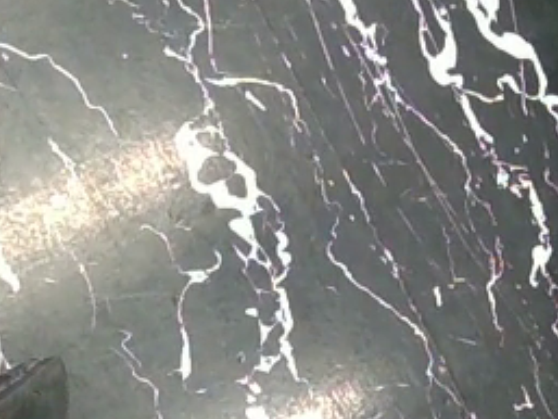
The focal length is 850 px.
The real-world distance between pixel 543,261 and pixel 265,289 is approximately 5.7 inches.
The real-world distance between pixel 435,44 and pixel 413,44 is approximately 0.5 inches.
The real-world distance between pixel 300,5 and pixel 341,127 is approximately 2.2 inches.
